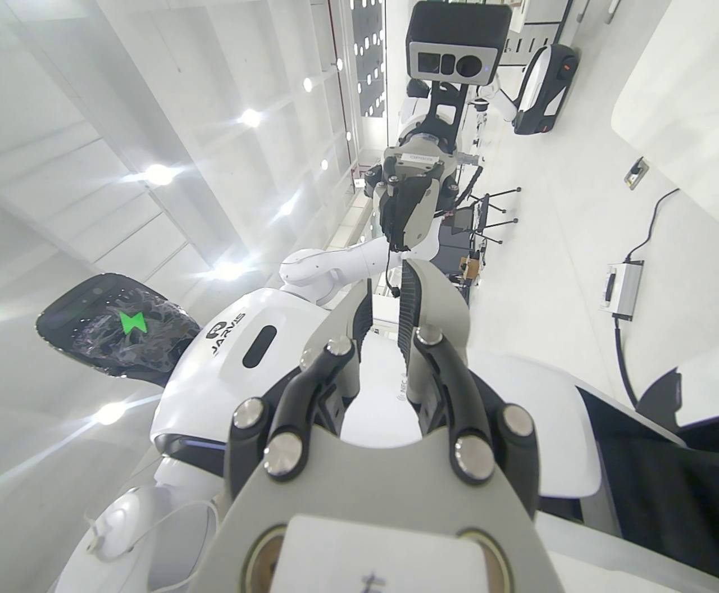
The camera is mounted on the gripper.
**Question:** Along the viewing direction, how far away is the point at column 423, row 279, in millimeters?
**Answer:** 104 millimeters.

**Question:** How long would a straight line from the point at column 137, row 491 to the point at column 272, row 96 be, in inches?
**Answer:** 251.1 inches.

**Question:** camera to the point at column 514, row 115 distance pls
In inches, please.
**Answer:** 100.9 inches.

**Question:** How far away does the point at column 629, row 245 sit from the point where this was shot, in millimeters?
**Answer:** 1283 millimeters.

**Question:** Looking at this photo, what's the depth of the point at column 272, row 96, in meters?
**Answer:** 5.009 meters.

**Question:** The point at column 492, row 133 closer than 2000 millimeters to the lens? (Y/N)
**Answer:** N.

